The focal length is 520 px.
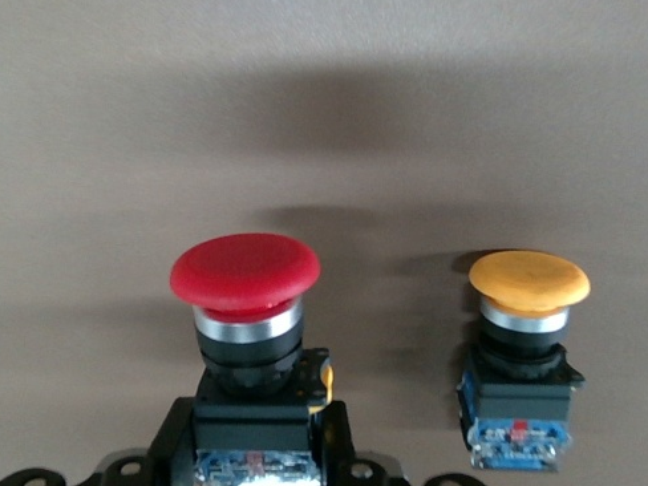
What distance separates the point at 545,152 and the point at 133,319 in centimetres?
17.8

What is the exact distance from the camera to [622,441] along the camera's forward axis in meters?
0.225

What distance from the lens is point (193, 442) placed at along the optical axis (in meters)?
0.147

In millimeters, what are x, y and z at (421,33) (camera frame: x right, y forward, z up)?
(33, 178, 72)

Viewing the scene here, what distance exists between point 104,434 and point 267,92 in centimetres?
17.8

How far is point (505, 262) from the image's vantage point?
0.190 meters

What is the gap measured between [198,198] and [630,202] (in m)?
0.162

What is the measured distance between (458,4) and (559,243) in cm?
9.5

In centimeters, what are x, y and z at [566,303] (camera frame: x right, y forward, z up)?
(7.9, 17.1, -2.0)

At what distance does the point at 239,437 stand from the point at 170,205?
100mm

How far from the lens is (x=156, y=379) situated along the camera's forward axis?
0.228m

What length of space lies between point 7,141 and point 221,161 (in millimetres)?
87

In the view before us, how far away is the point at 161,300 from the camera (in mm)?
215

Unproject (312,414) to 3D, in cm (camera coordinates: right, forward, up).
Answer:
(-0.3, 14.3, -4.8)

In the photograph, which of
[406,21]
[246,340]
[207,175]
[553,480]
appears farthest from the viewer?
[553,480]

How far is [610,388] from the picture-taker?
0.217 meters

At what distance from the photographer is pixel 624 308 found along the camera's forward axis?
0.676 feet

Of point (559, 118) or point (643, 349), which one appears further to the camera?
point (643, 349)

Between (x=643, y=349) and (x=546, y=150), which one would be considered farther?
(x=643, y=349)

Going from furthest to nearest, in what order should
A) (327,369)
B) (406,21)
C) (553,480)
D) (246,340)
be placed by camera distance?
1. (553,480)
2. (406,21)
3. (327,369)
4. (246,340)

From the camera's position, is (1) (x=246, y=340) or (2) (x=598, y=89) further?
(2) (x=598, y=89)

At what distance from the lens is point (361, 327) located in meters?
0.214

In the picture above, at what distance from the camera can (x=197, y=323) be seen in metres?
0.134
